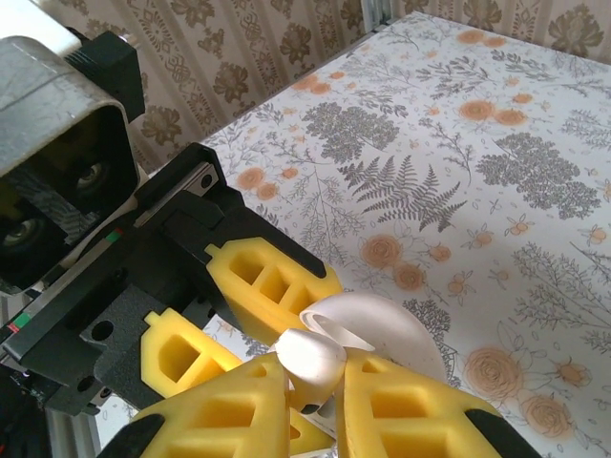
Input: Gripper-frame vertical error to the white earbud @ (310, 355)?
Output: 16mm up
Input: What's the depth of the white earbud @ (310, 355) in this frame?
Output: about 77mm
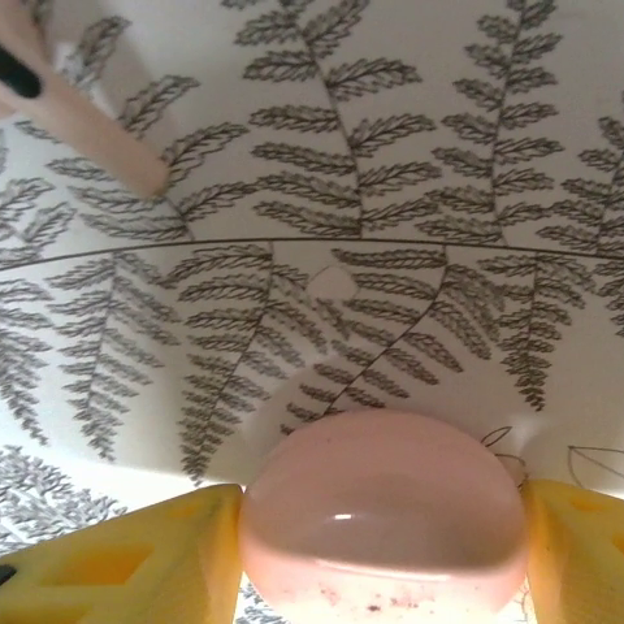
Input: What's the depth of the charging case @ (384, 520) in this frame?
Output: about 77mm
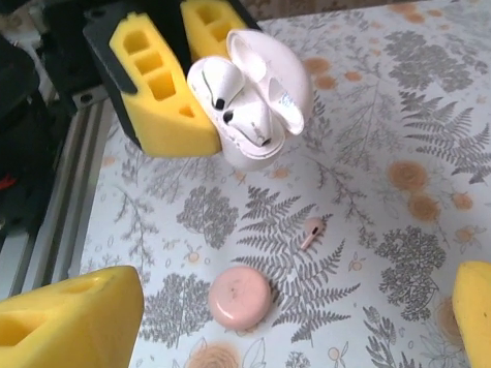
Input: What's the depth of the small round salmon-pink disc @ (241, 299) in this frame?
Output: about 310mm
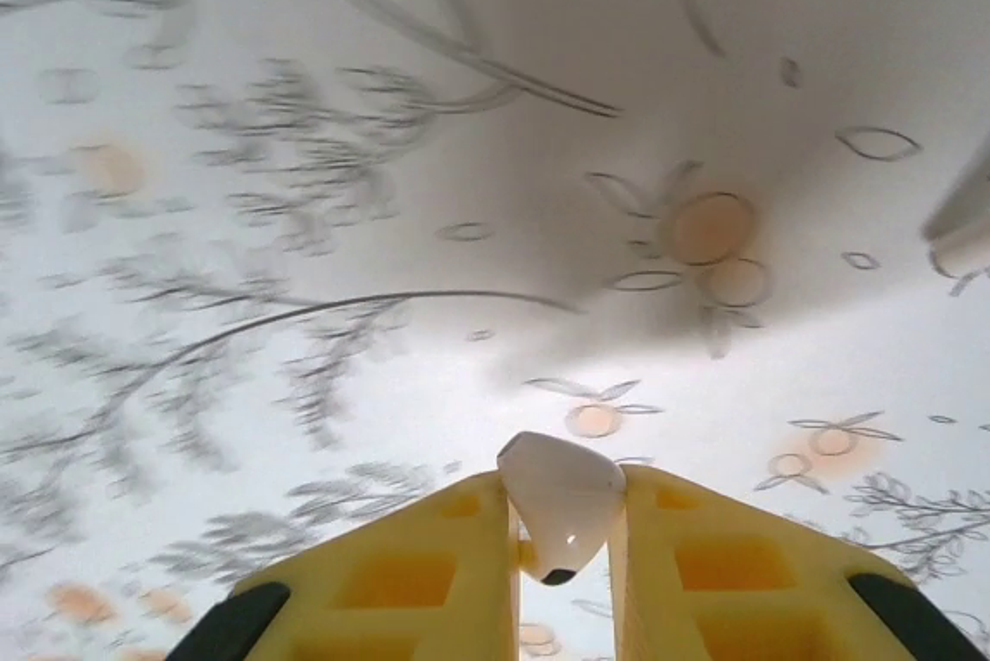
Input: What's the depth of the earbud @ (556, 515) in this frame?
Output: about 78mm
